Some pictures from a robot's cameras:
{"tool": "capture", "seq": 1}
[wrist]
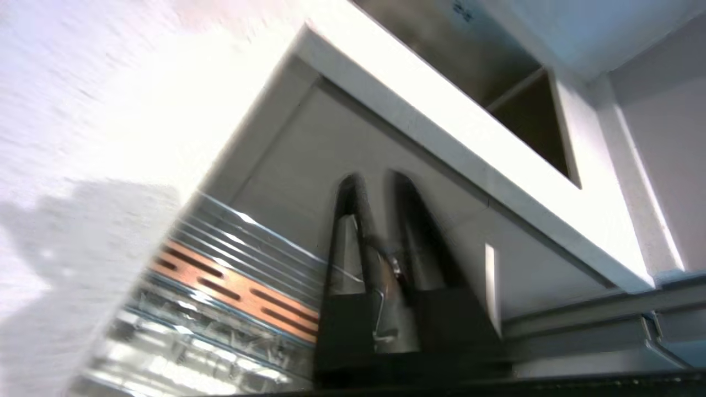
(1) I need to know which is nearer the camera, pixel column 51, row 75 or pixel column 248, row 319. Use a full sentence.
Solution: Of pixel column 51, row 75 and pixel column 248, row 319, the one in front from the camera's view is pixel column 51, row 75.
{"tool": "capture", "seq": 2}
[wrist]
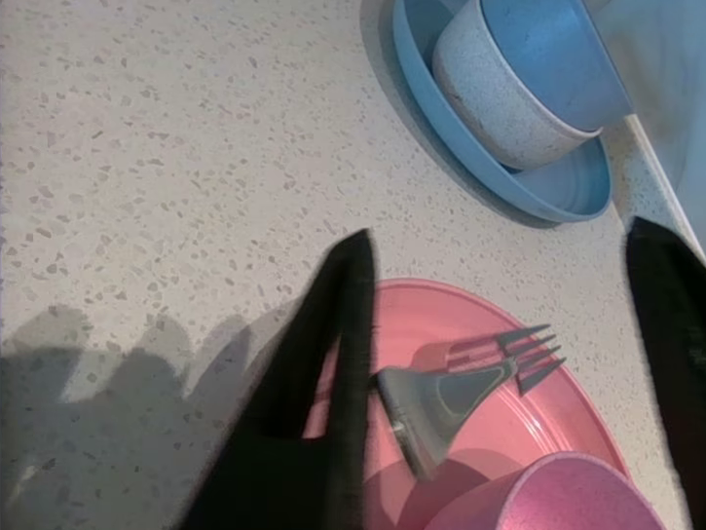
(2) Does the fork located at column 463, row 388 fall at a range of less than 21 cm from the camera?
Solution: No.
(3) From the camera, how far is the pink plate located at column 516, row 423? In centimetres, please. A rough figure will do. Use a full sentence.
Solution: The z-distance from the camera to the pink plate located at column 516, row 423 is 28 cm.
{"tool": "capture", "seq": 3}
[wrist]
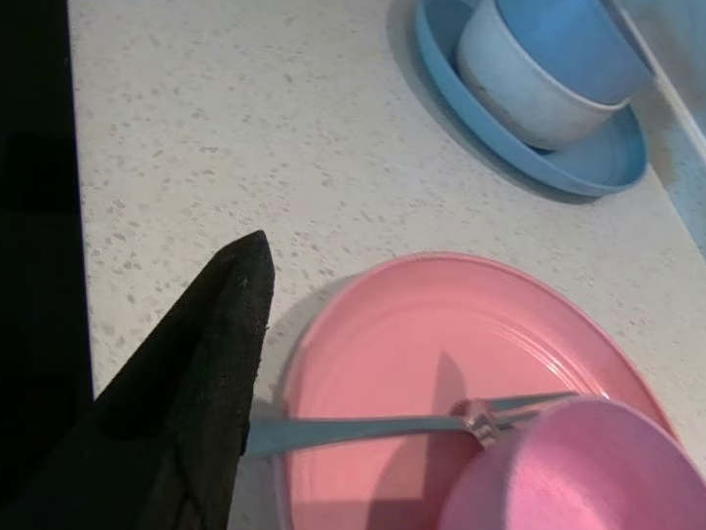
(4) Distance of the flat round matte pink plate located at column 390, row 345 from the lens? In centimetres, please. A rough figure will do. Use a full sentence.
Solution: The distance between the camera and the flat round matte pink plate located at column 390, row 345 comes out to 27 cm.
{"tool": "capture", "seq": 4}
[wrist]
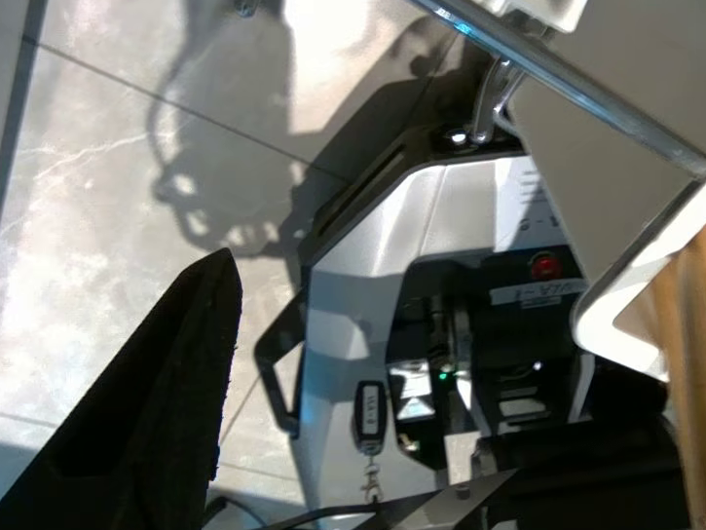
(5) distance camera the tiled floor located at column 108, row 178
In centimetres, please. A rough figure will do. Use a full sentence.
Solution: The tiled floor located at column 108, row 178 lies at roughly 81 cm from the camera.
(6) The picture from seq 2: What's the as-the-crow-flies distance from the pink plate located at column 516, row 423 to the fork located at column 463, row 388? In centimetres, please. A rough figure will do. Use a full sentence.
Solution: A straight line from the pink plate located at column 516, row 423 to the fork located at column 463, row 388 would be 4 cm long.
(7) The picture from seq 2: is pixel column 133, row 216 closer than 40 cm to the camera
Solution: Yes.
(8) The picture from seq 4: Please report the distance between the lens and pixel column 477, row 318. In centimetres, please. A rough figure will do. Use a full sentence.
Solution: From the lens, pixel column 477, row 318 is about 69 cm away.
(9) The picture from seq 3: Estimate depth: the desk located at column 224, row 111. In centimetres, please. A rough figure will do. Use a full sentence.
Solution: The distance between the lens and the desk located at column 224, row 111 is 30 cm.
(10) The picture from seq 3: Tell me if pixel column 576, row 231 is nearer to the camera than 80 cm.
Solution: Yes.
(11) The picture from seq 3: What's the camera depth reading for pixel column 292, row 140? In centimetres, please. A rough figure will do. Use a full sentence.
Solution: The photo places pixel column 292, row 140 at a depth of 31 cm.
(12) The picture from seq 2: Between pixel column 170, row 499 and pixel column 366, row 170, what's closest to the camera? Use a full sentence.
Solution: Comparing pixel column 170, row 499 and pixel column 366, row 170, the smaller distance from the camera belongs to pixel column 170, row 499.
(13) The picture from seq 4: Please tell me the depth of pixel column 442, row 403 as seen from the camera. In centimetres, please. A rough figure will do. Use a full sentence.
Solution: The camera depth at pixel column 442, row 403 is 76 cm.
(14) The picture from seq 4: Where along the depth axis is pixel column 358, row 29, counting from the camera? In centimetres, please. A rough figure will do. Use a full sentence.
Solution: Along the camera's viewing axis, pixel column 358, row 29 is 69 cm out.
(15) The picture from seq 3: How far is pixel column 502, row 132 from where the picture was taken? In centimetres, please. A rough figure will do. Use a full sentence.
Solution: Measured from the camera, pixel column 502, row 132 is 37 cm away.
